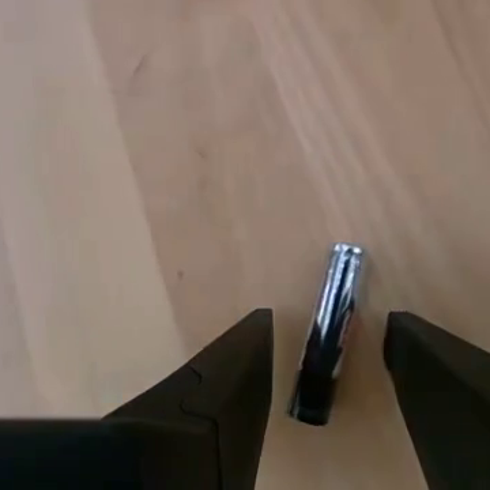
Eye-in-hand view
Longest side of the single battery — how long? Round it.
I'd say 0.04 metres.
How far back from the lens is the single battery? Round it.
Somewhere near 0.10 metres.
